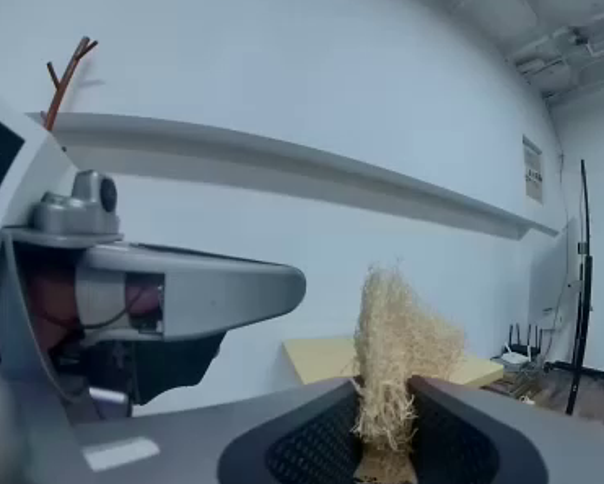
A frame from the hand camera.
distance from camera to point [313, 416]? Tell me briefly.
The image puts point [313, 416] at a depth of 7.0 cm.

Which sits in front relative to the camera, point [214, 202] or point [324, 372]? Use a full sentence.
Of point [214, 202] and point [324, 372], the shallower in depth is point [324, 372].

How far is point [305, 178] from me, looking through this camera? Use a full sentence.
Relative to the camera, point [305, 178] sits at a depth of 104.4 cm.

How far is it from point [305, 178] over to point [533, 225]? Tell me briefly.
Point [305, 178] and point [533, 225] sit about 180.7 cm from each other.

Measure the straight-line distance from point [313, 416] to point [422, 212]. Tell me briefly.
distance from point [313, 416] to point [422, 212] is roughly 130.7 cm

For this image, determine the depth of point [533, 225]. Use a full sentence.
Relative to the camera, point [533, 225] sits at a depth of 137.2 cm.

